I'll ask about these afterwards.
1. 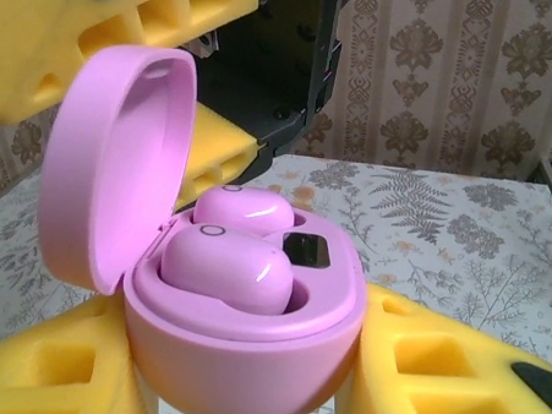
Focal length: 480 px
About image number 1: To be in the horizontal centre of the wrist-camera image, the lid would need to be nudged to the right.
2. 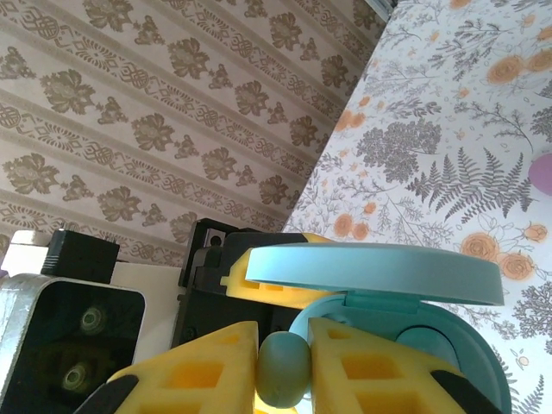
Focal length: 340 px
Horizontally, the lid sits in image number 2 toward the right.
